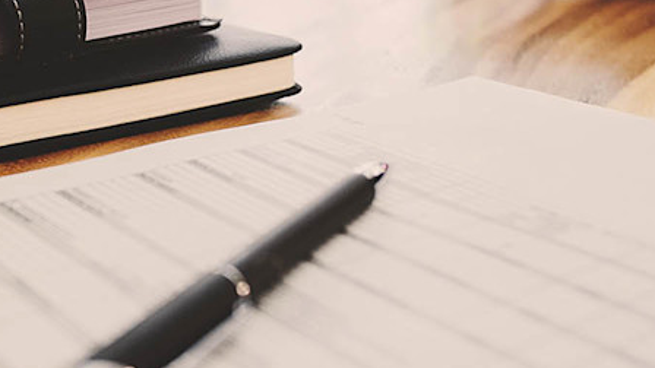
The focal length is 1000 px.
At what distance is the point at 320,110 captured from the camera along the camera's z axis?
1.64ft

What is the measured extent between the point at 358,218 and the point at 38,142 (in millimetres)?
160

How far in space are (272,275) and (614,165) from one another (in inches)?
7.2

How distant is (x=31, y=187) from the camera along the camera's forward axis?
0.37 meters

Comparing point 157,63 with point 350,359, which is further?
point 157,63

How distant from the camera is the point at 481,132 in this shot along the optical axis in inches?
17.9

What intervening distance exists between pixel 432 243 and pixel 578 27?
0.43 m

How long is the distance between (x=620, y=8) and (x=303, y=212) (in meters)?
0.54

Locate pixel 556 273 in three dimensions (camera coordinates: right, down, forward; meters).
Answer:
(0.07, 0.03, 0.32)

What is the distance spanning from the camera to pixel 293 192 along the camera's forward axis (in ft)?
1.22

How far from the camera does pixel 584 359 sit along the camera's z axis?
0.27 meters

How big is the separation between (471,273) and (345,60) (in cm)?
29

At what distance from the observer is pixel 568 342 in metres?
0.28

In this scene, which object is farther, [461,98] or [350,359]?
[461,98]

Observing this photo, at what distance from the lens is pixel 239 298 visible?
0.28m

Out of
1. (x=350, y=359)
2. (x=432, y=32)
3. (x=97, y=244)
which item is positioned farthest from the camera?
(x=432, y=32)

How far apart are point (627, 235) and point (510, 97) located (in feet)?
0.54

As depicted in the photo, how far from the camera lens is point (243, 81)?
0.49m

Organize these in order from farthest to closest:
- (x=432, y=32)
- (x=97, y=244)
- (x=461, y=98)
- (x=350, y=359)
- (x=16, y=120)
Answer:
(x=432, y=32)
(x=461, y=98)
(x=16, y=120)
(x=97, y=244)
(x=350, y=359)

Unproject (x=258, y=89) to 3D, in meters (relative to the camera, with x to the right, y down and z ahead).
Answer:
(-0.03, -0.05, 0.50)

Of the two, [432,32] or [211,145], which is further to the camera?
[432,32]

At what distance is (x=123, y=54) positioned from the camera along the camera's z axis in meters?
0.47

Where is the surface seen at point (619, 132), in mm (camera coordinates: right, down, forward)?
(130, -24, 464)
